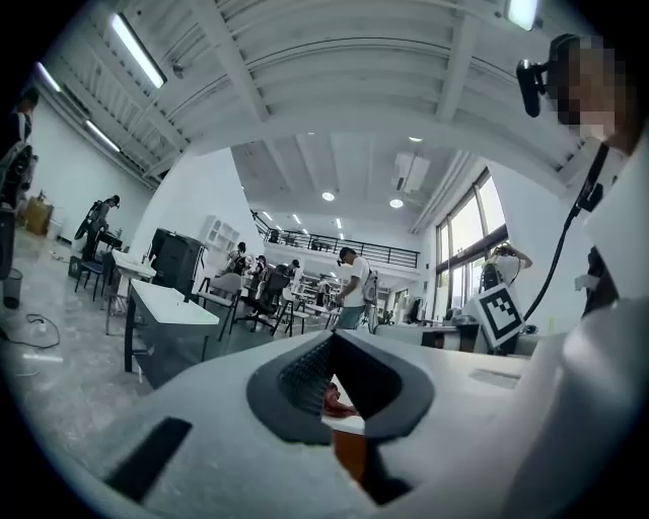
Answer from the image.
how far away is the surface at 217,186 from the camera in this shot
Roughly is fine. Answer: It's roughly 10 ft from the lens.
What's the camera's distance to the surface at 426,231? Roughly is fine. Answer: Roughly 19 ft from the viewpoint.
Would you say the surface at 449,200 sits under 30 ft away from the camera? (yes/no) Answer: Yes.
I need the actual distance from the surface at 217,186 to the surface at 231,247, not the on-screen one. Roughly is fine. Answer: ~5 ft
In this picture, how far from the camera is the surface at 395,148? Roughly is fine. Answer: 13 ft or so.
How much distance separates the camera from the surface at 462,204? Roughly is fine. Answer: 12 ft.
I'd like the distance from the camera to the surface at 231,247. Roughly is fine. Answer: The camera is 12 ft from the surface at 231,247.
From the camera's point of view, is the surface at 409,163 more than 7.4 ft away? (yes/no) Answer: Yes.
